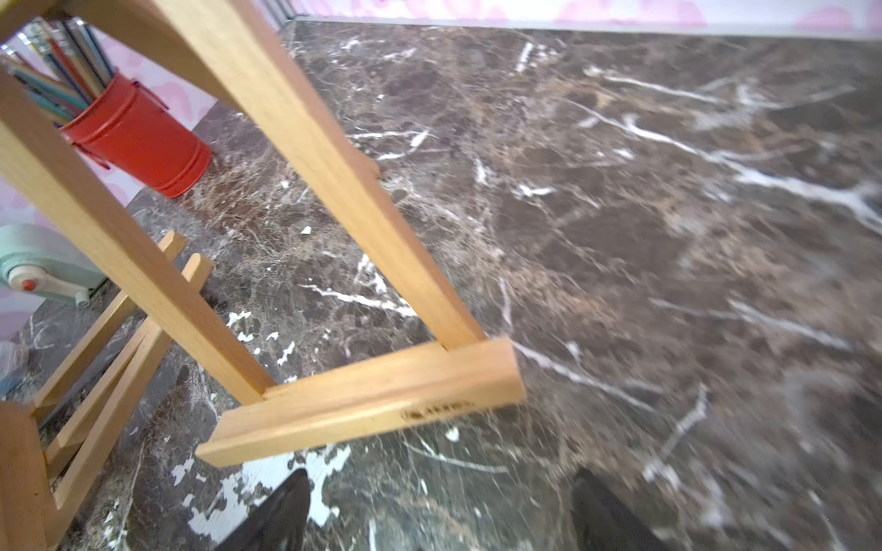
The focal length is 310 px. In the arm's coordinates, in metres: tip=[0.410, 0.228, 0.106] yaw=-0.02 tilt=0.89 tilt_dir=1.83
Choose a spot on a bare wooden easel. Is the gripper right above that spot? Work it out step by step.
Bare wooden easel: pixel (455, 375)
Where the gripper would land: (500, 432)
Offset right in the image ≈ -0.013 m
Offset up in the image ≈ 0.026 m
Image right, in the arm's axes = (cos(yaw), sin(yaw)) = (cos(-0.02), sin(-0.02)) = (1.000, -0.020)
Image up, in the arm's axes = (-sin(yaw), cos(yaw)) = (0.020, 1.000)
Move = offset right × image right + offset up × image up = -0.013 × (1.000, -0.020) + 0.026 × (0.020, 1.000) = (-0.012, 0.026) m
New position = tip + move = (0.410, 0.228) + (-0.012, 0.026) = (0.398, 0.254) m
Distance to move = √((-0.012)² + 0.026²) = 0.029 m
Lined up (within 0.02 m)? 0.029 ≥ 0.02, so no
